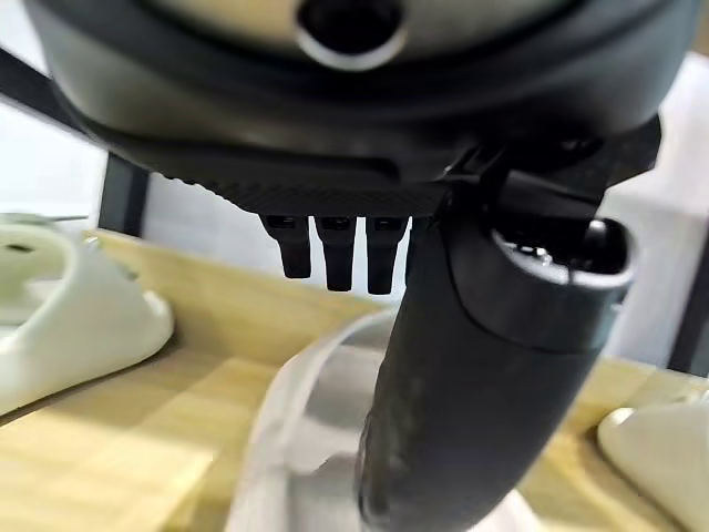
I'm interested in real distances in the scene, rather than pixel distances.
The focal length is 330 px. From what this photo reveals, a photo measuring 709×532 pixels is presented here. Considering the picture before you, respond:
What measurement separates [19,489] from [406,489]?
14.8 cm

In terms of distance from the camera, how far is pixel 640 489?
0.235 metres

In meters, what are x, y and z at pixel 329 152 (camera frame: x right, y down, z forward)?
(-0.007, -0.020, 0.054)

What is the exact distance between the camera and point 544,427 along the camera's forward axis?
0.065m

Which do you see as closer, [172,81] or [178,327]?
[172,81]

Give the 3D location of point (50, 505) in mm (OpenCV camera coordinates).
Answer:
(-117, 83, 120)

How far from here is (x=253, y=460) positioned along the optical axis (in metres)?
0.147

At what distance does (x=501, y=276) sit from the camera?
5.2 centimetres

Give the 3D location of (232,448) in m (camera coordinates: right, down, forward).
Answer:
(-0.072, 0.088, 0.175)

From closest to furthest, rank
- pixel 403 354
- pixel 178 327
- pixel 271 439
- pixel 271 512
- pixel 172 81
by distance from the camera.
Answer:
1. pixel 172 81
2. pixel 403 354
3. pixel 271 512
4. pixel 271 439
5. pixel 178 327

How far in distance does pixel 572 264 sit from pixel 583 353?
1.5 centimetres

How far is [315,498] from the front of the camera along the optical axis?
0.125 m

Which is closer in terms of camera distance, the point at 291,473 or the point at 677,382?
the point at 291,473

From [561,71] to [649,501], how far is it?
30.7 cm

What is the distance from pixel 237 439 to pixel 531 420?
6.63 inches

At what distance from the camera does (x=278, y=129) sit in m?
0.050

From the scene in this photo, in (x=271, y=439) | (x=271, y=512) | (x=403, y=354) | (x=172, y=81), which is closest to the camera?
(x=172, y=81)

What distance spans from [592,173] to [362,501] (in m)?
0.094

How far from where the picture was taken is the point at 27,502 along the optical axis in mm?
117

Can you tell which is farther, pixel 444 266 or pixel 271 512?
pixel 271 512

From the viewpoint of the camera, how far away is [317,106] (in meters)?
0.046

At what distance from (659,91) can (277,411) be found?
0.618ft

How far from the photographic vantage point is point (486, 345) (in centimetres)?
5.7
